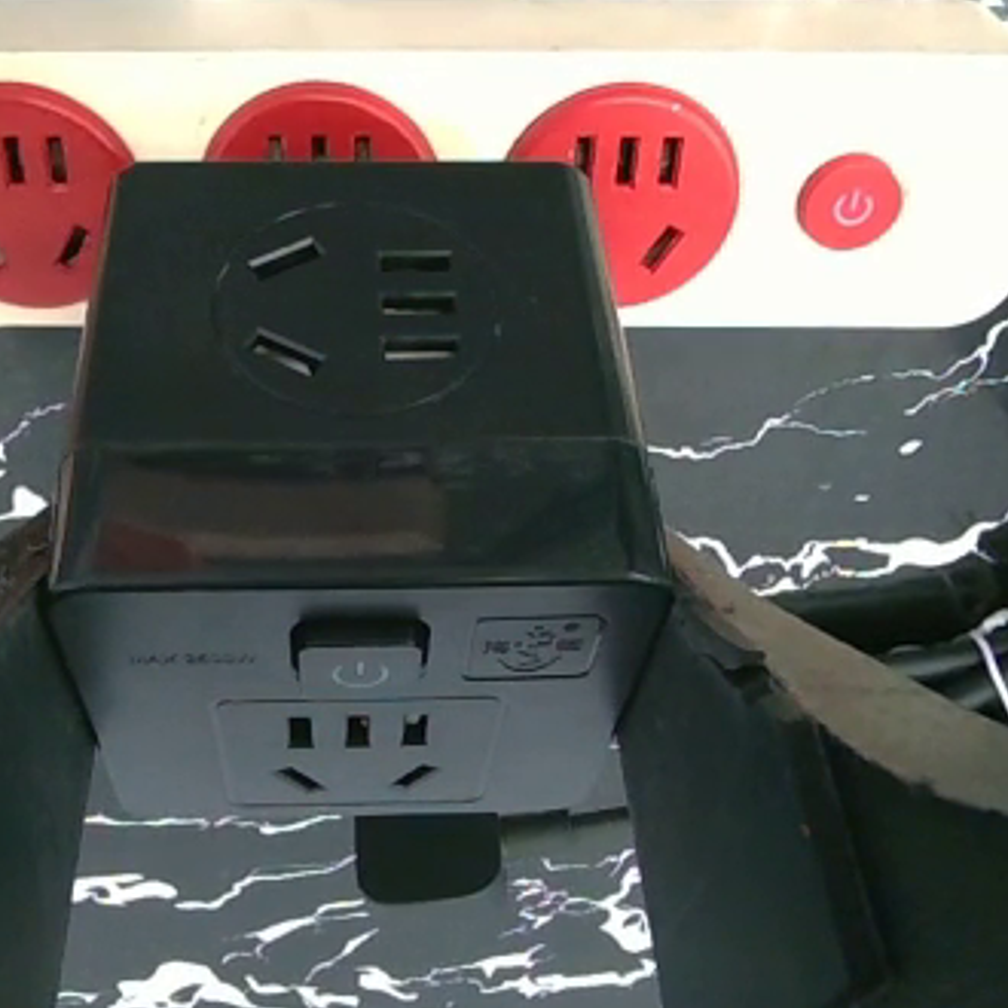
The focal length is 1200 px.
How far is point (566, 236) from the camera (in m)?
0.136
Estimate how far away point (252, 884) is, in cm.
32.9
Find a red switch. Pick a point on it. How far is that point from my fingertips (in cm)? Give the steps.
Where the fingertips would meet: at (367, 535), depth ≈ 14.9 cm
Red switch: at (850, 200), depth ≈ 17.9 cm
Forward = object depth − fingertip depth = 17.9 − 14.9 = 3.0 cm
Right of the fingertips ≈ 7.2 cm
Down from the fingertips ≈ -4.7 cm
Straight-line distance = √(forward² + right² + down²) = √(3.0² + 7.2² + (-4.7)²) = 9.1 cm
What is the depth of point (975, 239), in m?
0.184
